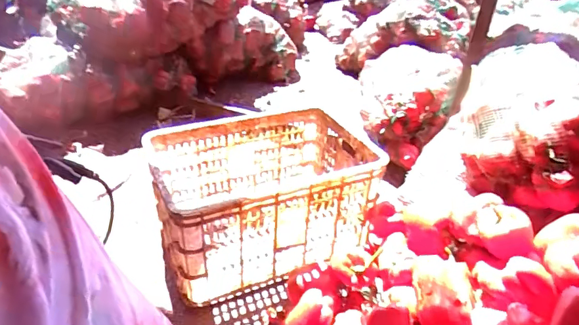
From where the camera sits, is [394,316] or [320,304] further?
[320,304]

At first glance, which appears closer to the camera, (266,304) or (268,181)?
(266,304)

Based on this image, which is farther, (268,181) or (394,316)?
(268,181)

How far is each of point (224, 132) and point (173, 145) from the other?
138 mm

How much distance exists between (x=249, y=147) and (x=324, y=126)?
0.228m

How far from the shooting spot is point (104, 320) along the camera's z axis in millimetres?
170

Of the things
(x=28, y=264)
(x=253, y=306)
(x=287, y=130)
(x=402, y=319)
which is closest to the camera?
(x=28, y=264)

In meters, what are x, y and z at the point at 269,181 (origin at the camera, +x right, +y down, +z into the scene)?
(-0.061, 0.057, 1.286)

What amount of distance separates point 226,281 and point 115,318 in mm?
802

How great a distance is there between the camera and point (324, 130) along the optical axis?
1228mm

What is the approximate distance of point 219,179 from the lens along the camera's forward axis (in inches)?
47.24

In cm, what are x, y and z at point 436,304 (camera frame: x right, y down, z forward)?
(25.7, 24.9, 74.1)

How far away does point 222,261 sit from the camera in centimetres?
92.6

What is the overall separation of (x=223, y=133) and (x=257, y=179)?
0.203 metres

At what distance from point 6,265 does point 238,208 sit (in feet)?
2.382

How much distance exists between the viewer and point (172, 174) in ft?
3.807

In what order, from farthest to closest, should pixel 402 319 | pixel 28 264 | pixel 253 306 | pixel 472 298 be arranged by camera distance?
pixel 253 306 → pixel 472 298 → pixel 402 319 → pixel 28 264

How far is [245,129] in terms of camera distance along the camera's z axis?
1170 mm

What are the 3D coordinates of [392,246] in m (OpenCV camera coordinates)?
(0.221, 0.181, 0.908)

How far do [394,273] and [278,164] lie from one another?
1.674 feet

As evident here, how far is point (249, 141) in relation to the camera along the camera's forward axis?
1.172 meters

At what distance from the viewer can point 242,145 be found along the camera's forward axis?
46.37 inches

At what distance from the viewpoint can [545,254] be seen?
2.585 feet
